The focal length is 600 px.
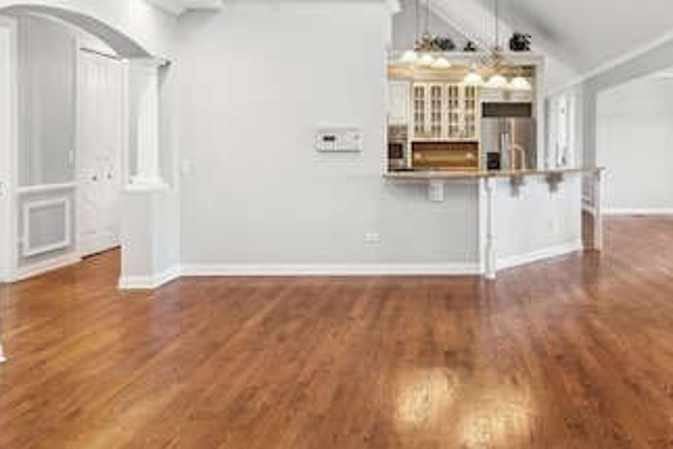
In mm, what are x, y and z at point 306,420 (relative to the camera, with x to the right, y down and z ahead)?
(-100, 874, 2974)

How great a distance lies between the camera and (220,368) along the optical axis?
12.3 ft

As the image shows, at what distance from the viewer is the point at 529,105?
959 cm

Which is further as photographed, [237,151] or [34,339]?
[237,151]

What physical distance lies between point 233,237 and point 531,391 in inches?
151

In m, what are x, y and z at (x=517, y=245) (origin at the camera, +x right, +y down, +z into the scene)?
(1.87, 0.22, 6.04)

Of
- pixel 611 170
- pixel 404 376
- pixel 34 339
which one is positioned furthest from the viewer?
pixel 611 170

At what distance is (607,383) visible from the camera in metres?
3.07

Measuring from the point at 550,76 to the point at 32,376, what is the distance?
32.5ft

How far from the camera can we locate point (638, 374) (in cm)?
313

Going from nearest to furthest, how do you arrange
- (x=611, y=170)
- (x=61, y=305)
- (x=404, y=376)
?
(x=404, y=376)
(x=61, y=305)
(x=611, y=170)

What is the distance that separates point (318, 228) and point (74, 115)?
3.17 m

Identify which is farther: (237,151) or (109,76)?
(109,76)

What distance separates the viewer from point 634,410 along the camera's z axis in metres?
2.73

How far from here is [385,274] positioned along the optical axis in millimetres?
5992

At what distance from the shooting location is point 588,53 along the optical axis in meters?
8.27

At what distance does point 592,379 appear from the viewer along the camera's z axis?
314 centimetres

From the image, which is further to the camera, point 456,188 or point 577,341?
point 456,188

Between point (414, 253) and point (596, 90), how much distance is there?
201 inches

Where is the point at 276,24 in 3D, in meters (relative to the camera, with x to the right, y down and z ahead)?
(-0.54, -1.95, 5.89)

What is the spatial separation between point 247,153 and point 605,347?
12.6 feet

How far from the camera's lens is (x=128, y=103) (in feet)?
27.1

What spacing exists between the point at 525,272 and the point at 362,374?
2.82 m
